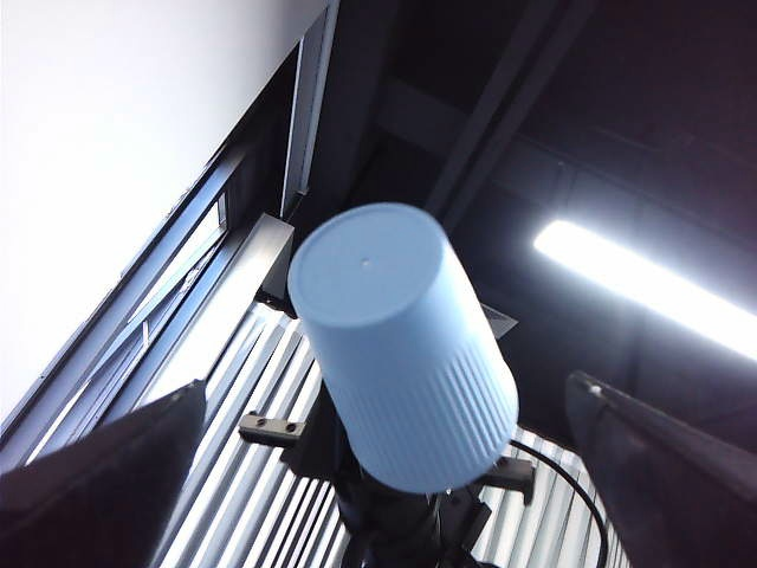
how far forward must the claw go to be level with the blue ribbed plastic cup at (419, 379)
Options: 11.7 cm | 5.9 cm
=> 5.9 cm
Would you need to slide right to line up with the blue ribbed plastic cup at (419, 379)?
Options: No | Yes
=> Yes
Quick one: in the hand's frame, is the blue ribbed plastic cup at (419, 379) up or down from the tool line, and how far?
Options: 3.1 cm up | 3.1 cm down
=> 3.1 cm down
